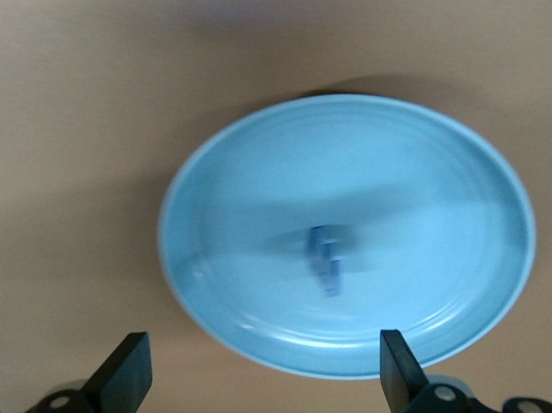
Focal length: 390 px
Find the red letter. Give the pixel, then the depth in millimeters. can't see any red letter
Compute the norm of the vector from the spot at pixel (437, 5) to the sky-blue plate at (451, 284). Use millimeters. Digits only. 154
